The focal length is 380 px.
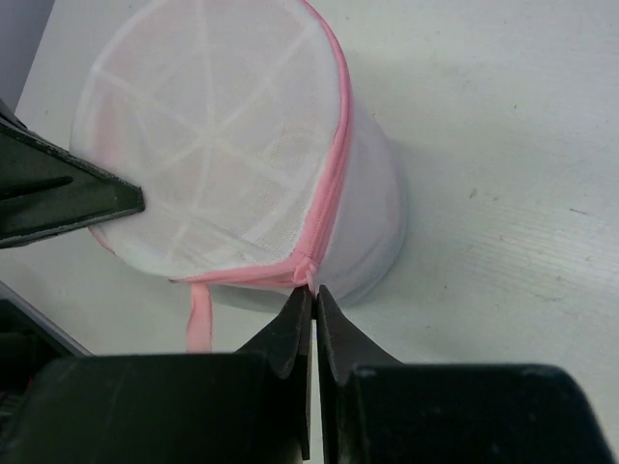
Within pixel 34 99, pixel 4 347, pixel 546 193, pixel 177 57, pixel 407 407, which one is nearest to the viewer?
pixel 407 407

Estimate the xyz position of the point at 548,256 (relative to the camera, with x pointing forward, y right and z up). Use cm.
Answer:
(23.7, 14.6, -1.2)

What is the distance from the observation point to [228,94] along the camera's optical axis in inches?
6.99

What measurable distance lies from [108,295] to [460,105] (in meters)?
0.386

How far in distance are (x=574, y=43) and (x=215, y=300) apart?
0.334 m

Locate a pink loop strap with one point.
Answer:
[198, 314]

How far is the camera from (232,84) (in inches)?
6.98

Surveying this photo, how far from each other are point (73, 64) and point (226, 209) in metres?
0.491

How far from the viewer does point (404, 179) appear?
284 mm

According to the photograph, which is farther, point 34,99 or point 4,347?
point 34,99

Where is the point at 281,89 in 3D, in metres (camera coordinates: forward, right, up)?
(0.165, -0.015, 0.065)

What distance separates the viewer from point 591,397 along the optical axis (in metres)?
0.218

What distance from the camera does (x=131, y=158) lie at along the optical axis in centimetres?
19.7

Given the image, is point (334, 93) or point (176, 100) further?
point (176, 100)

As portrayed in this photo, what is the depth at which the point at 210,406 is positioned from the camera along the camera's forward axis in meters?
0.031

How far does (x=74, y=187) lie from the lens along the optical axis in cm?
19.1

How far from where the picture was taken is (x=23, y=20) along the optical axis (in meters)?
0.552
